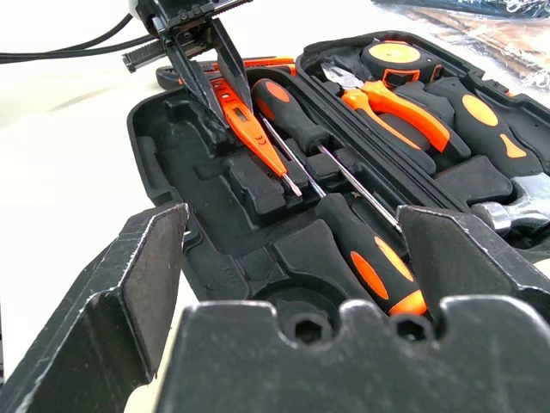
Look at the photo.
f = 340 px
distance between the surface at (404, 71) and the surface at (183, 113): 7.6 inches
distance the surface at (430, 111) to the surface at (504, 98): 2.6 inches
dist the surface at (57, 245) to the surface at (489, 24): 18.6 inches
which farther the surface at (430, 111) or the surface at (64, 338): the surface at (430, 111)
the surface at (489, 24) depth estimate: 14.8 inches
